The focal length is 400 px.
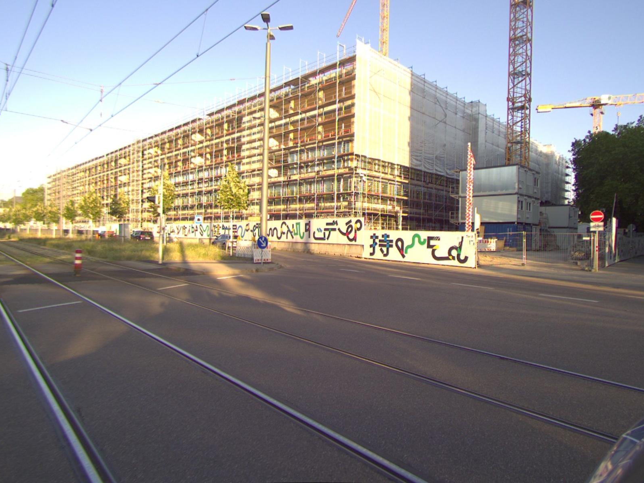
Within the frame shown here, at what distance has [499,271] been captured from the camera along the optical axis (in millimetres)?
20746

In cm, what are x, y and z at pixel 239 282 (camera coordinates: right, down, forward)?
(-240, 115, 1160)

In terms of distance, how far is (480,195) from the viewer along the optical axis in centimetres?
4280

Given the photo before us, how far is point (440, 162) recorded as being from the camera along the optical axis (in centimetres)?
5529

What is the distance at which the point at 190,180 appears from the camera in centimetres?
6984

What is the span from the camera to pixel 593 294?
11.8 meters

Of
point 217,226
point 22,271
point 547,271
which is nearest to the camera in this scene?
point 22,271

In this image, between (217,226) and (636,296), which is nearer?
(636,296)

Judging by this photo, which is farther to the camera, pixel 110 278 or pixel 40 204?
pixel 40 204

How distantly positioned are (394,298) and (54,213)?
6640cm

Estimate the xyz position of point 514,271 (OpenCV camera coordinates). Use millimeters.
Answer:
(10078, 1514, 21125)

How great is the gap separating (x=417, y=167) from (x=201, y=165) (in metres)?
35.8

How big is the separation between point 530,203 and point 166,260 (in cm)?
3803

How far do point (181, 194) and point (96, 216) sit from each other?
27.8 m

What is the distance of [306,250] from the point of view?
1401 inches

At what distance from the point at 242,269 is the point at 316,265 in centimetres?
548

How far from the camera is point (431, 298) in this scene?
32.2ft

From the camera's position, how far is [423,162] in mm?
51927

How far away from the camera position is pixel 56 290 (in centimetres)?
932

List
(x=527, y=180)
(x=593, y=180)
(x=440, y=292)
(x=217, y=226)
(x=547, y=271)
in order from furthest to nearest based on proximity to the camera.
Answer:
(x=593, y=180) > (x=217, y=226) > (x=527, y=180) > (x=547, y=271) > (x=440, y=292)

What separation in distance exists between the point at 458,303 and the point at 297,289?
4067mm

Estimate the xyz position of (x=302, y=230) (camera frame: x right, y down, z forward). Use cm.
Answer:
(-184, -94, 3646)

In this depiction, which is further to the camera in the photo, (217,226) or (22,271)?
(217,226)
